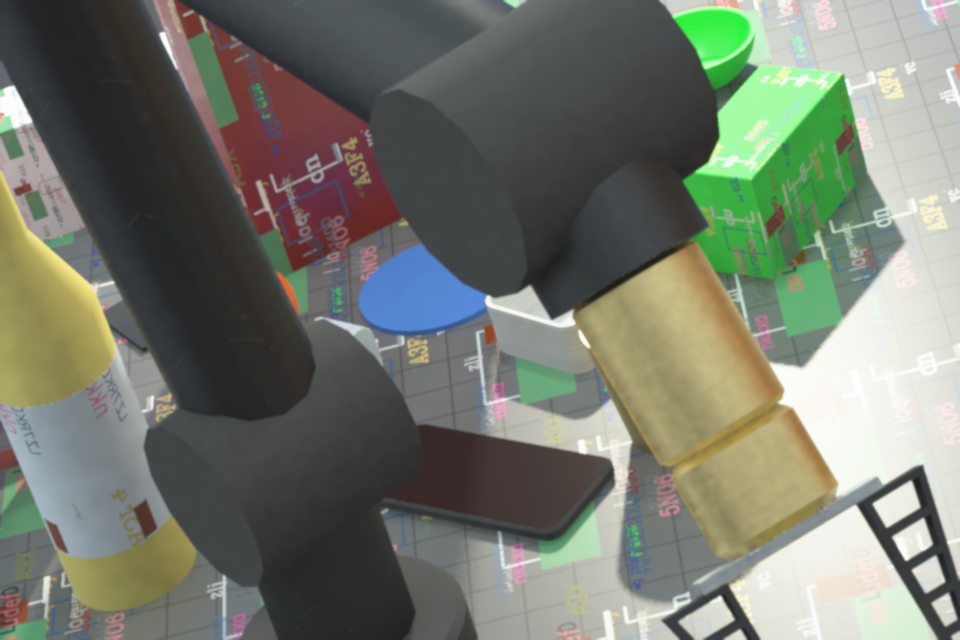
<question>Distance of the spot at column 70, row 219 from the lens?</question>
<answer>About 2.41m.</answer>
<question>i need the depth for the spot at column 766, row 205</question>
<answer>About 2.11m.</answer>
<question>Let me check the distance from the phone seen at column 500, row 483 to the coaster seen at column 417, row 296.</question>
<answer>About 0.23m.</answer>
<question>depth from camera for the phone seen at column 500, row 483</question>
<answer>About 2.03m.</answer>
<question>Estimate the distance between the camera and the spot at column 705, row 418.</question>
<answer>About 1.43m.</answer>
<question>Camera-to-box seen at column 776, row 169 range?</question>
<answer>About 2.12m.</answer>
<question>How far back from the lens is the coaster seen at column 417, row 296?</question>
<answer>About 2.22m.</answer>
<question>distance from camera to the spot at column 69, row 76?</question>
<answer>About 1.73m.</answer>
